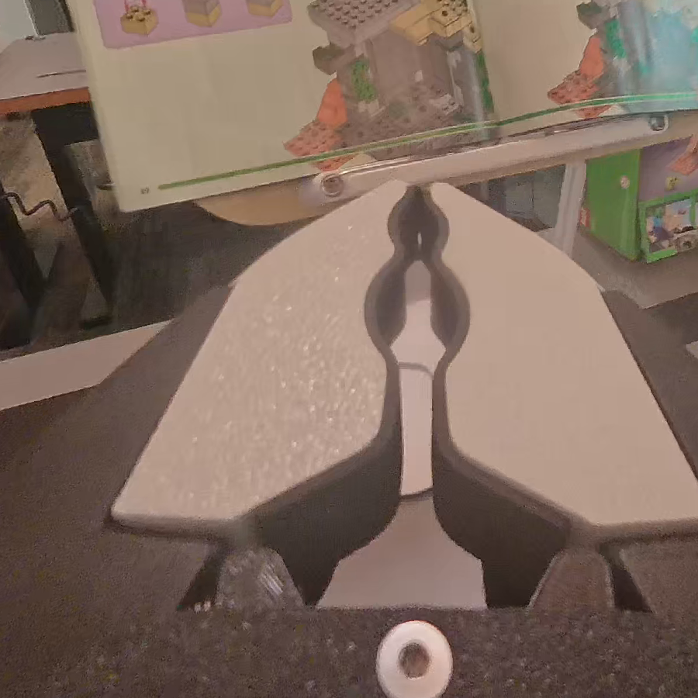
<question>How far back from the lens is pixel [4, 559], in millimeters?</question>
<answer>69</answer>
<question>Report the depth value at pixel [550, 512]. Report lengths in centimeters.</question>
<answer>6.7</answer>
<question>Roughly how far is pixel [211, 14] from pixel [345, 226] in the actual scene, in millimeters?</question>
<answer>233</answer>
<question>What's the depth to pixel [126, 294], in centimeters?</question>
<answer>197.0</answer>
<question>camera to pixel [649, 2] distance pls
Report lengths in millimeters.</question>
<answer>290</answer>
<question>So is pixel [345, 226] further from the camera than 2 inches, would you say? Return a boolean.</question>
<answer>true</answer>
